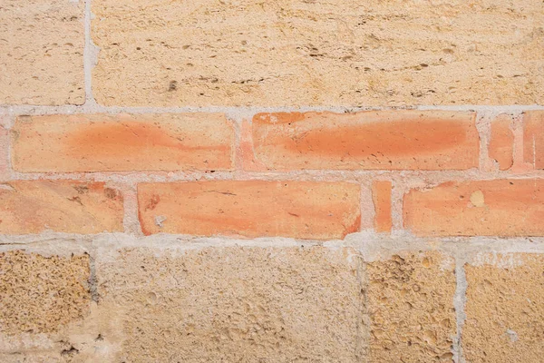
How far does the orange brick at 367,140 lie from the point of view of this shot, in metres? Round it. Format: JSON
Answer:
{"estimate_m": 0.61}
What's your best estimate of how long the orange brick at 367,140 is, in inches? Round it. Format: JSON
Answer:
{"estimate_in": 9}
